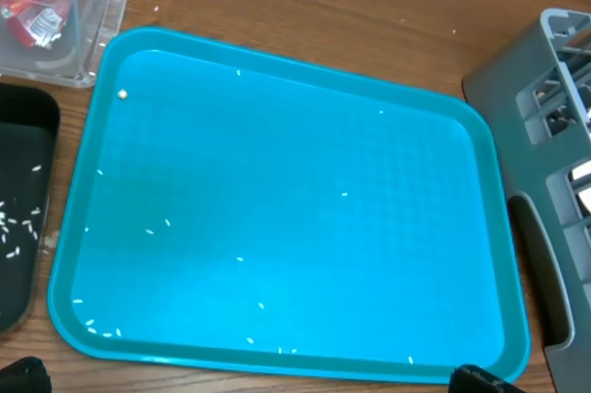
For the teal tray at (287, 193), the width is 41.0 centimetres.
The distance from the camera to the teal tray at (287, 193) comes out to 38.0 centimetres.
